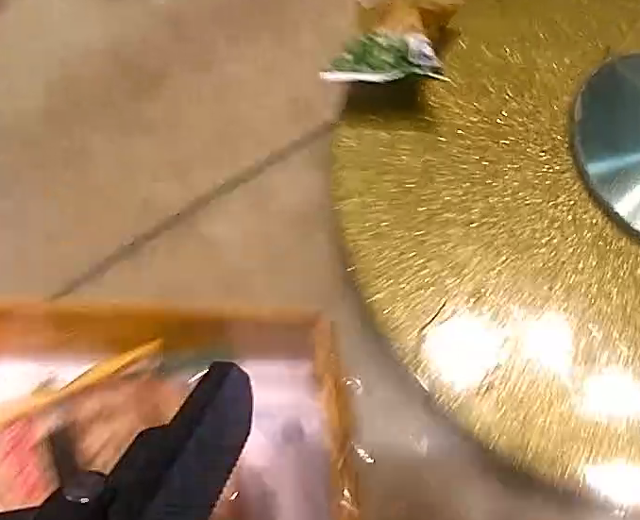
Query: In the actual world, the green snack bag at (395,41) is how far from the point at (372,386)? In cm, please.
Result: 14.0
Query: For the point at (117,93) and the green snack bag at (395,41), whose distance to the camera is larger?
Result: point at (117,93)
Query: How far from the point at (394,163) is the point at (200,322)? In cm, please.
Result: 11.2
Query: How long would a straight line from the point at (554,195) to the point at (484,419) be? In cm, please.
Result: 9.6
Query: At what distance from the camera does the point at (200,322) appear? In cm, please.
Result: 16.9
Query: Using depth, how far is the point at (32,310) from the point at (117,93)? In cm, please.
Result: 17.4
